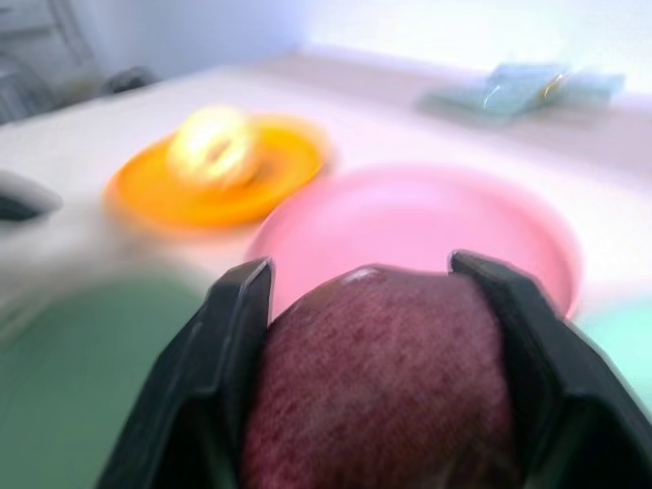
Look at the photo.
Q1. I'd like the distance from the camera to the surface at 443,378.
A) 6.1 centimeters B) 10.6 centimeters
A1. A) 6.1 centimeters

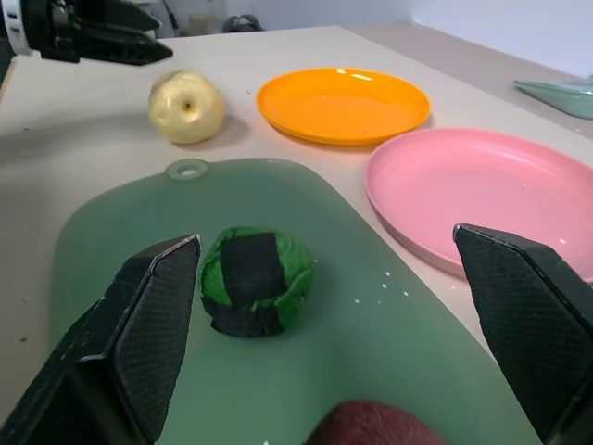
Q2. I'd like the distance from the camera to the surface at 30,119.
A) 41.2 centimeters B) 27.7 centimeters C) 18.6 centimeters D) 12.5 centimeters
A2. A) 41.2 centimeters

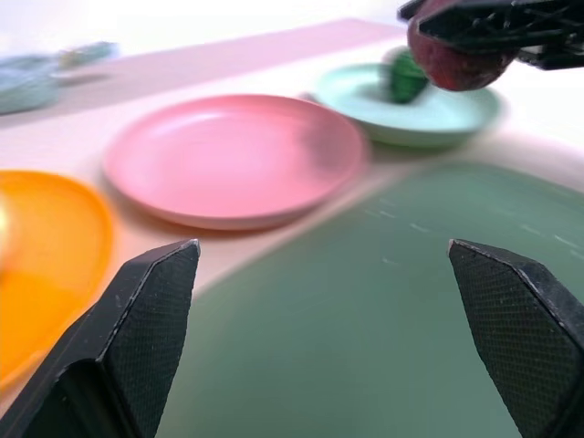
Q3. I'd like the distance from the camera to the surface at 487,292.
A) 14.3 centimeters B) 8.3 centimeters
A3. B) 8.3 centimeters

